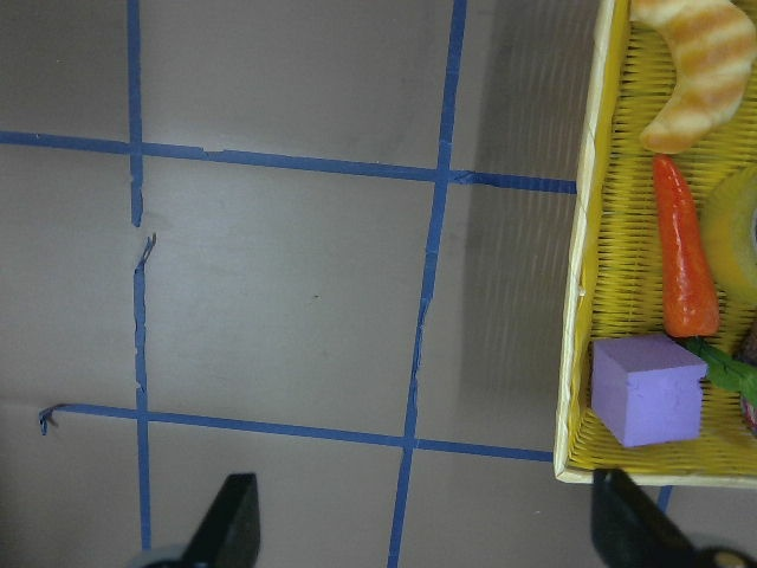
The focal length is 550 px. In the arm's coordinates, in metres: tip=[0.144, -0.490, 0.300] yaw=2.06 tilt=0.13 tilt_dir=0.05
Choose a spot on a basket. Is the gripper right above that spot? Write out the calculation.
Basket: at (587, 296)
Spot straight below the gripper: (416, 278)
Gap right in the picture: about 0.127 m
Gap up in the picture: about -0.005 m
Picture right, in the arm's axes = (cos(yaw), sin(yaw)) = (cos(2.06), sin(2.06)) = (-0.470, 0.883)
Picture up, in the arm's axes = (-sin(yaw), cos(yaw)) = (-0.883, -0.470)
Move = gap right * picture right + gap up * picture up = 0.127 * (-0.470, 0.883) + (-0.005) * (-0.883, -0.470) = (-0.055, 0.114) m
New position = tip + move = (0.144, -0.490) + (-0.055, 0.114) = (0.089, -0.376) m
Length of the move = sqrt((-0.055)^2 + 0.114^2) = 0.127 m
Lined up (within 0.02 m)? 0.127 >= 0.02, so no
